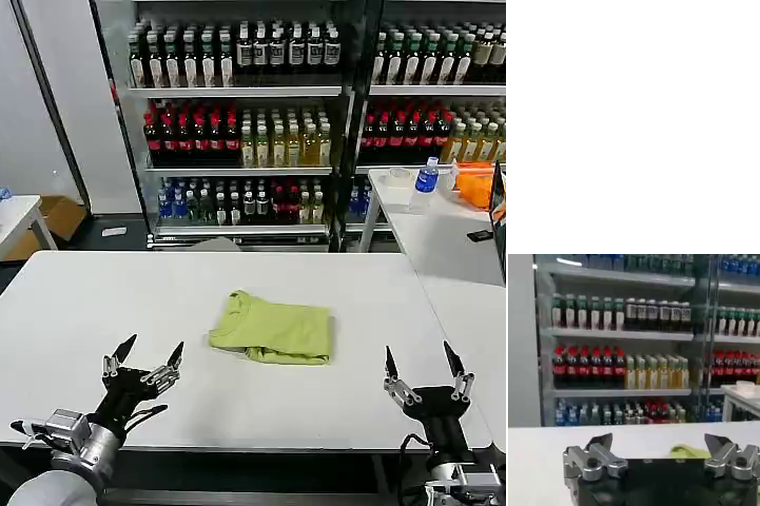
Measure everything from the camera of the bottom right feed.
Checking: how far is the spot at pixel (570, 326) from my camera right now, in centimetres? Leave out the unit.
136.3

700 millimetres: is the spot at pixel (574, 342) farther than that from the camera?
yes

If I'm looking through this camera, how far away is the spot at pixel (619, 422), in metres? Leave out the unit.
1.465

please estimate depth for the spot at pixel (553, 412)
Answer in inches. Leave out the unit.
55.9

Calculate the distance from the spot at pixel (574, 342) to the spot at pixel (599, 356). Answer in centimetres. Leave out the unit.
33.1

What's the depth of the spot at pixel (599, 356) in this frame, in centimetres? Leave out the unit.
141.4

